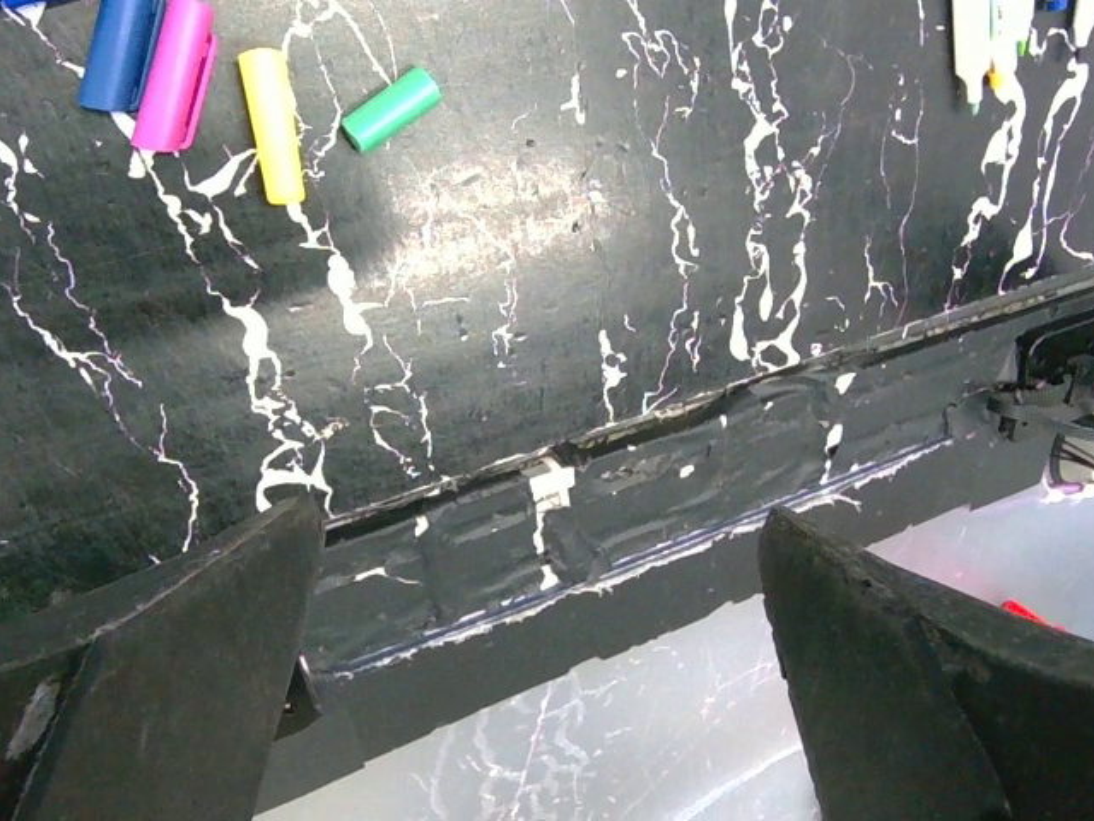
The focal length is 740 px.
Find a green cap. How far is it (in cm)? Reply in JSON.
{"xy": [400, 103], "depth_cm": 22.6}
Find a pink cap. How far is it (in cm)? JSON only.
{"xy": [183, 59], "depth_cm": 19.8}
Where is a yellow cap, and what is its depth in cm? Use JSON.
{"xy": [264, 60], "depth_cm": 20.3}
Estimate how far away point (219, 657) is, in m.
0.103
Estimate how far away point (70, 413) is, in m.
0.232
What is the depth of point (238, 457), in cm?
25.9
